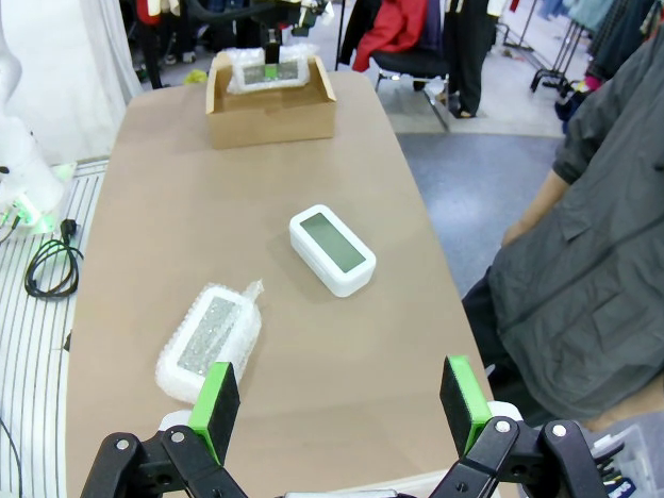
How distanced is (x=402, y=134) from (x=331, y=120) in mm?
1621

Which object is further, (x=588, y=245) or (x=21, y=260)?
(x=21, y=260)

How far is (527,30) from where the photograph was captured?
370.3 cm

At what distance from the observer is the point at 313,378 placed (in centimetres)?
48.5

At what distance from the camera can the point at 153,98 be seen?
2.729 feet

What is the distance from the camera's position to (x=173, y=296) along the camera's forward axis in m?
0.54

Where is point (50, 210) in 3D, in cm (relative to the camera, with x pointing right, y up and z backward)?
(-68.4, 10.0, -76.8)

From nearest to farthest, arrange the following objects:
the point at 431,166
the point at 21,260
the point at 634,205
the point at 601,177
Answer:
the point at 634,205, the point at 601,177, the point at 21,260, the point at 431,166

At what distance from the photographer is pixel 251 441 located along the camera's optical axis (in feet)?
1.42

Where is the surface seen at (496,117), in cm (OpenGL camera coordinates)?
(115.0, 92.8, -246.0)

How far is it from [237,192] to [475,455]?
632mm

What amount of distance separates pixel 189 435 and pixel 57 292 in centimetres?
78.2

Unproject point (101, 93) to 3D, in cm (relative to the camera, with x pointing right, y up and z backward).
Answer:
(-112.0, 76.7, -155.6)

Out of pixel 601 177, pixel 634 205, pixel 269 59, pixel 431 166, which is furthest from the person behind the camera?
pixel 431 166

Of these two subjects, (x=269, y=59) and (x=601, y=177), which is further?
(x=269, y=59)

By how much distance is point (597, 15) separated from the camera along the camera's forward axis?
246.7 cm

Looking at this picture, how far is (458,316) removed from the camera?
54.7 centimetres

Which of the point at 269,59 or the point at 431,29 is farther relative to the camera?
the point at 431,29

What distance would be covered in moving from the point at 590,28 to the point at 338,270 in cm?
378.0

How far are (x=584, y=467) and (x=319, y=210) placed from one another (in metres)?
0.54

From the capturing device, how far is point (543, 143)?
236.0cm

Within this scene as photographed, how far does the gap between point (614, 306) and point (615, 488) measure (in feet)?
4.41

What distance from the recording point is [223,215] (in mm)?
630
